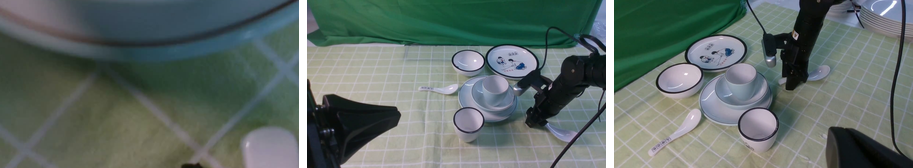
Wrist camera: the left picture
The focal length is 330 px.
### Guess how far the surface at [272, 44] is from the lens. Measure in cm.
Looks like 11.3 centimetres.

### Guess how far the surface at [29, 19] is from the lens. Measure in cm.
Looks like 9.1 centimetres.

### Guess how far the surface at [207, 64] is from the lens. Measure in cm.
Looks like 11.2 centimetres.

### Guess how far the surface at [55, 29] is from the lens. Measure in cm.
Looks like 9.3 centimetres.

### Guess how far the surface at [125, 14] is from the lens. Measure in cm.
Looks like 9.4 centimetres.

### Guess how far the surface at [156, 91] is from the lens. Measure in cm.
Looks like 11.3 centimetres.

